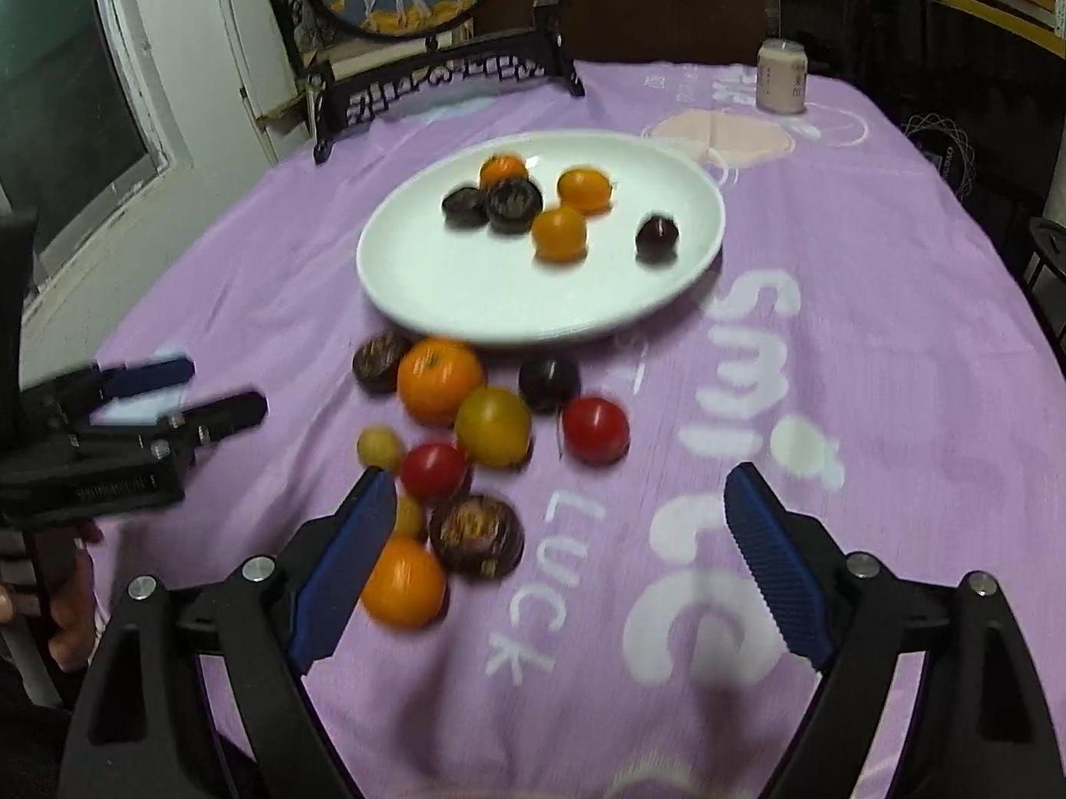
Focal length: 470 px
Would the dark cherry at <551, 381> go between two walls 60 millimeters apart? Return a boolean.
True
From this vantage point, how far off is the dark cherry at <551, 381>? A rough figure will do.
Somewhere near 224 millimeters.
